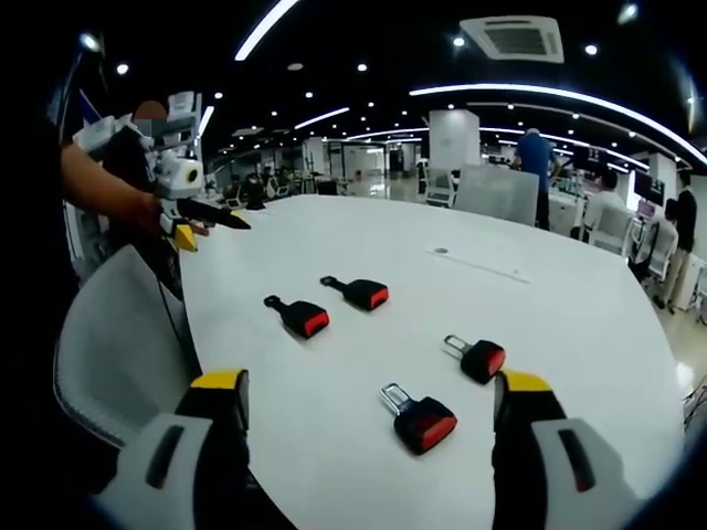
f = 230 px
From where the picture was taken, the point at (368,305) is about 37.7 cm away.
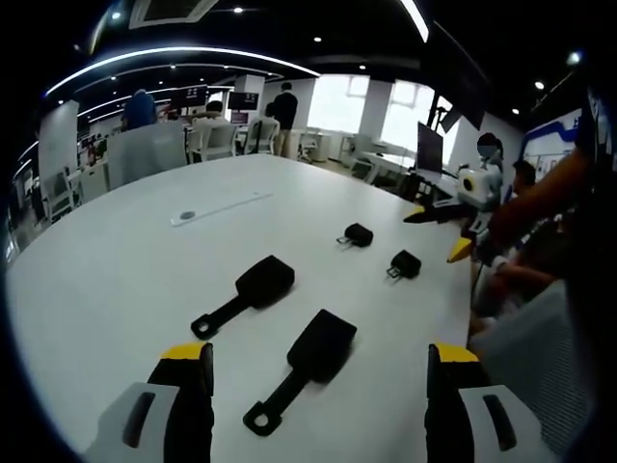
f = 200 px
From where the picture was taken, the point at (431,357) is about 8.7 cm away.
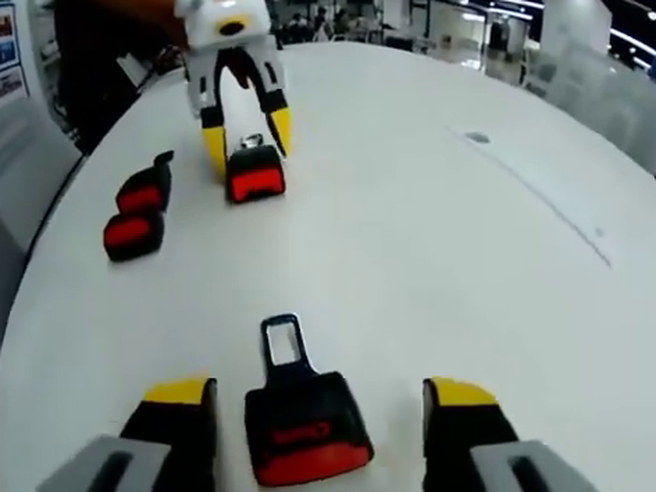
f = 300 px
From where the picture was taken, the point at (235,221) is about 23.4 cm away.
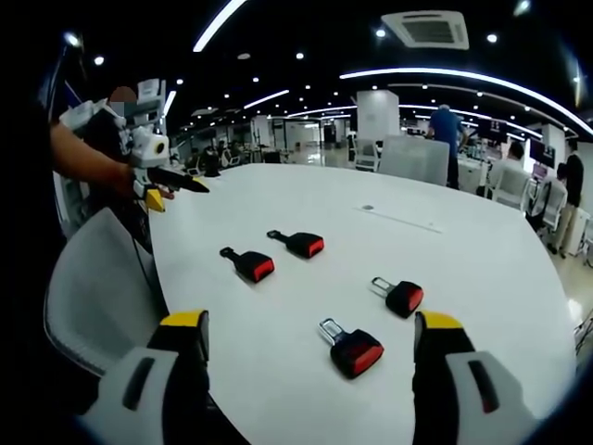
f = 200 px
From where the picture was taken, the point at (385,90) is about 394.1 cm away.
